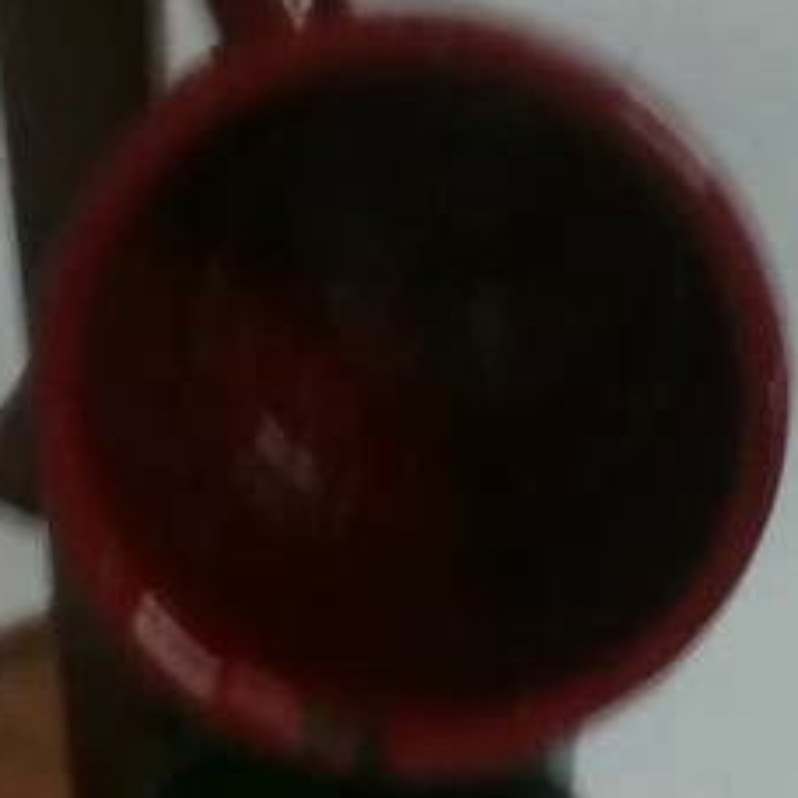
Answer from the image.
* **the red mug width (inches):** 3.8
